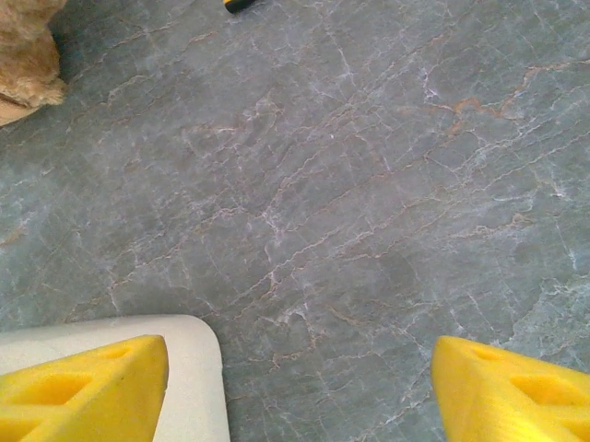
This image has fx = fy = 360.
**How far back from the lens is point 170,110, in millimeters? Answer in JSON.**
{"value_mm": 297}

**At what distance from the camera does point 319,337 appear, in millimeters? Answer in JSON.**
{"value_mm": 246}

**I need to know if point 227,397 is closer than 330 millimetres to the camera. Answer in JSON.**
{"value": true}

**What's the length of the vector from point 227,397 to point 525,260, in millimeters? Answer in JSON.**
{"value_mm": 220}

